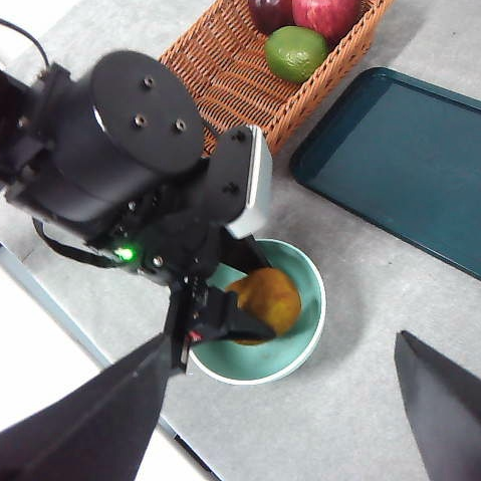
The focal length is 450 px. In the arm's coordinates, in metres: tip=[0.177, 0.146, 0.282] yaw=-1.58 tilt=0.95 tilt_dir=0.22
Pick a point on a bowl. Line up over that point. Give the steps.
Bowl: at (309, 322)
Going straight down, the gripper lands at: (384, 453)
Error right in the picture: about -0.045 m
Error up in the picture: about 0.092 m
Picture right, in the arm's axes = (cos(yaw), sin(yaw)) = (cos(-1.58), sin(-1.58)) = (-0.009, -1.000)
Picture up, in the arm's axes = (-sin(yaw), cos(yaw)) = (1.000, -0.009)
Move = error right * picture right + error up * picture up = -0.045 * (-0.009, -1.000) + 0.092 * (1.000, -0.009) = (0.092, 0.044) m
Goal = tip + move = (0.177, 0.146) + (0.092, 0.044) = (0.269, 0.190) m
Length of the move = sqrt(0.092^2 + 0.044^2) = 0.102 m
Lined up to begin with (within 0.02 m)? 0.102 >= 0.02, so no
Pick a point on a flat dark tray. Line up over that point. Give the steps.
Flat dark tray: at (454, 180)
Going straight down, the gripper lands at: (384, 453)
Error right in the picture: about 0.089 m
Error up in the picture: about 0.225 m
Picture right, in the arm's axes = (cos(yaw), sin(yaw)) = (cos(-1.58), sin(-1.58)) = (-0.009, -1.000)
Picture up, in the arm's axes = (-sin(yaw), cos(yaw)) = (1.000, -0.009)
Move = error right * picture right + error up * picture up = 0.089 * (-0.009, -1.000) + 0.225 * (1.000, -0.009) = (0.224, -0.091) m
Goal = tip + move = (0.177, 0.146) + (0.224, -0.091) = (0.401, 0.055) m
Length of the move = sqrt(0.224^2 + (-0.091)^2) = 0.242 m
Lined up to begin with (within 0.02 m)? 0.242 >= 0.02, so no
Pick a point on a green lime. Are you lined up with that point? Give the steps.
Green lime: at (297, 52)
Going straight down, the gripper lands at: (384, 453)
Error right in the picture: about -0.040 m
Error up in the picture: about 0.366 m
Picture right, in the arm's axes = (cos(yaw), sin(yaw)) = (cos(-1.58), sin(-1.58)) = (-0.009, -1.000)
Picture up, in the arm's axes = (-sin(yaw), cos(yaw)) = (1.000, -0.009)
Move = error right * picture right + error up * picture up = -0.040 * (-0.009, -1.000) + 0.366 * (1.000, -0.009) = (0.366, 0.037) m
Goal = tip + move = (0.177, 0.146) + (0.366, 0.037) = (0.543, 0.183) m
Length of the move = sqrt(0.366^2 + 0.037^2) = 0.368 m
Lined up (within 0.02 m)? 0.368 >= 0.02, so no
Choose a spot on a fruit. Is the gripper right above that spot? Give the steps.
Fruit: at (263, 301)
Going straight down, the gripper lands at: (384, 453)
Error right in the picture: about -0.073 m
Error up in the picture: about 0.098 m
Picture right, in the arm's axes = (cos(yaw), sin(yaw)) = (cos(-1.58), sin(-1.58)) = (-0.009, -1.000)
Picture up, in the arm's axes = (-sin(yaw), cos(yaw)) = (1.000, -0.009)
Move = error right * picture right + error up * picture up = -0.073 * (-0.009, -1.000) + 0.098 * (1.000, -0.009) = (0.099, 0.072) m
Goal = tip + move = (0.177, 0.146) + (0.099, 0.072) = (0.276, 0.218) m
Length of the move = sqrt(0.099^2 + 0.072^2) = 0.122 m
Lined up (within 0.02 m)? 0.122 >= 0.02, so no
